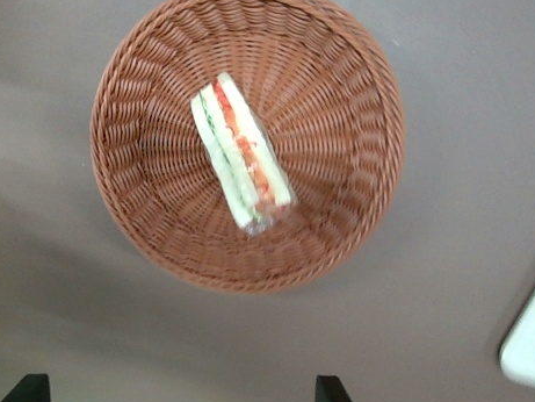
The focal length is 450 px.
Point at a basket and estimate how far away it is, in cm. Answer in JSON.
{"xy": [345, 127], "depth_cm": 44.8}
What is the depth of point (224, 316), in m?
0.55
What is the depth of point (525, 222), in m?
0.47
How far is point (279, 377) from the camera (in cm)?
57.4
